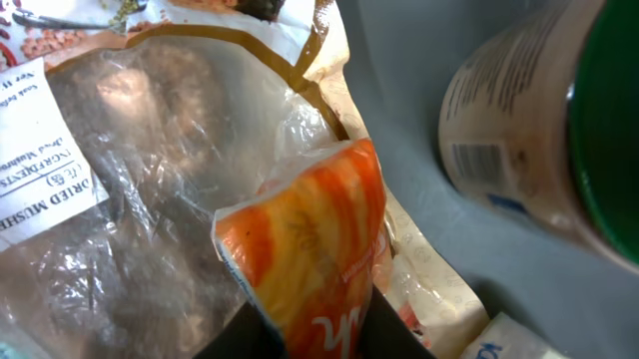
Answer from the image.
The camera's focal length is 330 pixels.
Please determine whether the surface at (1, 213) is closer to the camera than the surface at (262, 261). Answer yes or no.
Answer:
no
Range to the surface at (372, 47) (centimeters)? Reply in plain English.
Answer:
I'd say 11.2 cm.
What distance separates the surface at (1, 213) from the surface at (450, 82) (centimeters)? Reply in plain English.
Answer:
Just about 13.8 cm.
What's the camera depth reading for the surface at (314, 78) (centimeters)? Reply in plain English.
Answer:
It's roughly 9.6 cm from the lens.
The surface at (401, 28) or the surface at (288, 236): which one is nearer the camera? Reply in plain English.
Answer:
It's the surface at (288, 236).
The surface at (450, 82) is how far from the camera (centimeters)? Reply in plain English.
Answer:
It's 11.3 cm away.
